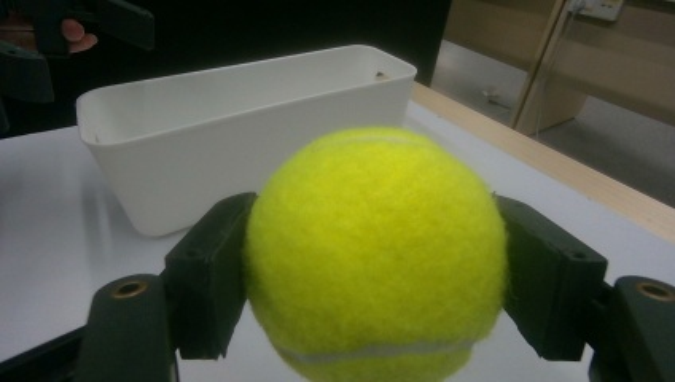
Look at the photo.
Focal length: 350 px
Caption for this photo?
Gripper holding a tennis ball
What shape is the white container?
It's a long, open-topped box with rounded corners.
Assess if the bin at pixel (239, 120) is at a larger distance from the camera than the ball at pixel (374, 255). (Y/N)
Y
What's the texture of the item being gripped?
It has a fuzzy, felt-like surface.
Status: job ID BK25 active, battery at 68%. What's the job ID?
The job ID is BK25.
